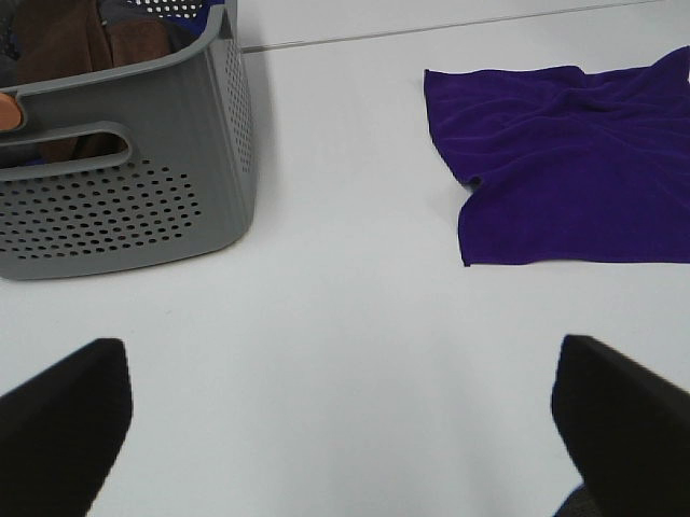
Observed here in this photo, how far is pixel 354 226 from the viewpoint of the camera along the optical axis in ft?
1.585

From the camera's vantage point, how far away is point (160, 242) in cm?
42.6

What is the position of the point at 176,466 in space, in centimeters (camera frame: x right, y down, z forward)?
(-11.0, 15.3, 35.5)

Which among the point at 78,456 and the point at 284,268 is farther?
the point at 284,268

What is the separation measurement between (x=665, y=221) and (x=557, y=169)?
0.336 ft

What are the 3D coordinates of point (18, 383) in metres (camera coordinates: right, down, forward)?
(-0.238, 0.110, 0.395)

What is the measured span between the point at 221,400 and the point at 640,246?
0.372 metres

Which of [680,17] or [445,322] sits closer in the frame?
[445,322]

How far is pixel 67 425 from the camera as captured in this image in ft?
0.310

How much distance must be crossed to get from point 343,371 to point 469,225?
0.178 m

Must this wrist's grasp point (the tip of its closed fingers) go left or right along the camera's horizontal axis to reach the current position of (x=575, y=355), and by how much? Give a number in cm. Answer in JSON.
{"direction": "right", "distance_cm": 4.9}

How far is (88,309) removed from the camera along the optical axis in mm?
435

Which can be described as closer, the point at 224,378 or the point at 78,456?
the point at 78,456

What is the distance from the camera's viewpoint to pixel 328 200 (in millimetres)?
505

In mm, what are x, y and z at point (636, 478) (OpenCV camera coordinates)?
(51, 43, 94)

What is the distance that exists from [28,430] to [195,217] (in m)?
0.340

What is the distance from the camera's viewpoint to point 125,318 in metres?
0.429

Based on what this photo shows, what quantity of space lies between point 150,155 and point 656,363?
0.391 m

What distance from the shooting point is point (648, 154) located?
501 millimetres

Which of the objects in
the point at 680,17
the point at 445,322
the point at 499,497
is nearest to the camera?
the point at 499,497

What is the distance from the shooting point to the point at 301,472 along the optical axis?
0.349m

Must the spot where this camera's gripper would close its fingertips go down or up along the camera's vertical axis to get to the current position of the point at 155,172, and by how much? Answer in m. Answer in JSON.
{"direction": "up", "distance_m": 0.074}

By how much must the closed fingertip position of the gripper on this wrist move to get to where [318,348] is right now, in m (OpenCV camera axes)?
(-0.019, 0.055, 0.285)

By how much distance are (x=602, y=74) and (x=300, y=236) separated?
0.386 metres

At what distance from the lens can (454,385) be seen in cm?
38.5

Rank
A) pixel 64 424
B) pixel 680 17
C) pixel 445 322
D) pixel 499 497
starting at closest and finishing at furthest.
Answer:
pixel 64 424
pixel 499 497
pixel 445 322
pixel 680 17

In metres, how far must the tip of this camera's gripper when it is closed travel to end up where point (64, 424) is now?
0.056
